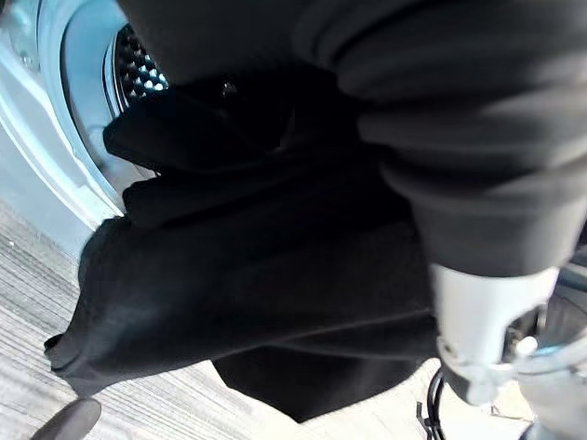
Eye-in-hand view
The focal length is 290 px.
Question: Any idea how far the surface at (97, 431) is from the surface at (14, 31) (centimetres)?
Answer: I'd say 59.7 cm.

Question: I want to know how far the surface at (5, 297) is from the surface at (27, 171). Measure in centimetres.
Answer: Somewhere around 22.7 cm.

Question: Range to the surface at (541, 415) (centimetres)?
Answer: The surface at (541, 415) sits about 15.1 cm away.

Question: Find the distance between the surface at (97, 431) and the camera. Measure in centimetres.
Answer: It's about 50.0 cm away.

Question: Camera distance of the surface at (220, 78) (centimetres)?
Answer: The camera is 12.1 cm from the surface at (220, 78).

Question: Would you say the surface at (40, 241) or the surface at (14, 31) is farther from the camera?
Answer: Probably the surface at (40, 241).

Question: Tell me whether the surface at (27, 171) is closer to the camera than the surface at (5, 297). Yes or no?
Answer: Yes

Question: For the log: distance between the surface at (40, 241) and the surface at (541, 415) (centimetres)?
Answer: Best guess: 65.2 cm.

